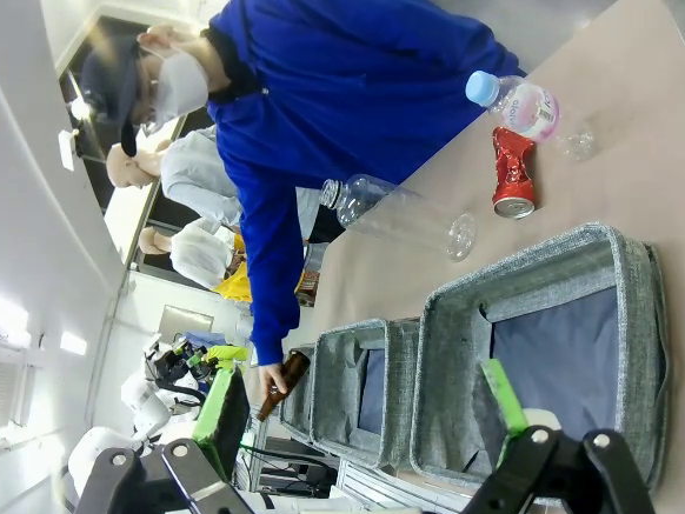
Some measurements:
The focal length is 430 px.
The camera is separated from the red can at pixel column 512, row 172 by 0.501 meters.
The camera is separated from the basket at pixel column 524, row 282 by 0.438 meters.
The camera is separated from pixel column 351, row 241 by 1.154 meters.
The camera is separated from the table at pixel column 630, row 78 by 0.375 meters.
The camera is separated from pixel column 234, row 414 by 0.127 meters.
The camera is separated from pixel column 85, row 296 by 3.886 meters.
